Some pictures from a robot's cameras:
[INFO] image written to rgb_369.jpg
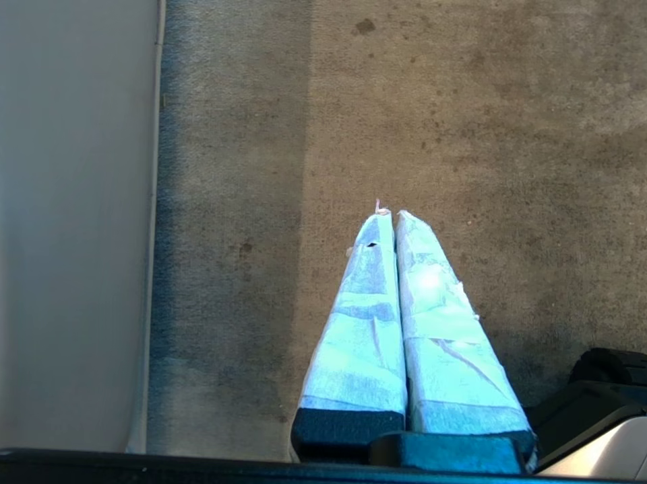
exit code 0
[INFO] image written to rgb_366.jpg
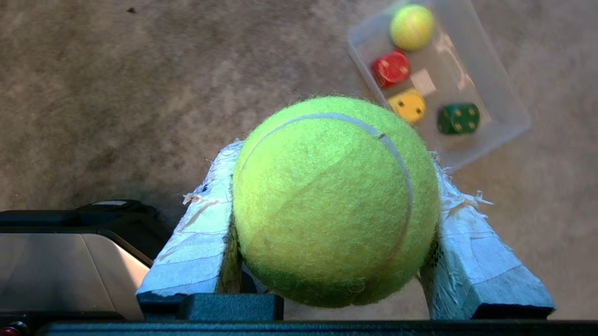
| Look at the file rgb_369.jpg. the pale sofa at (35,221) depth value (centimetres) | 24.9 |
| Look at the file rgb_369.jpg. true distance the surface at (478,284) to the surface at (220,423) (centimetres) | 40.2 |
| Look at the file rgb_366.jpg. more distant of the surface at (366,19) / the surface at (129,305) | surface at (366,19) |
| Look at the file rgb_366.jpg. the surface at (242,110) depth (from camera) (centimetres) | 54.3 |
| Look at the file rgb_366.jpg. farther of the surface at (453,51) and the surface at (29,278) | surface at (453,51) |
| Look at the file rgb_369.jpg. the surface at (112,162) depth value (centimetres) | 33.5 |
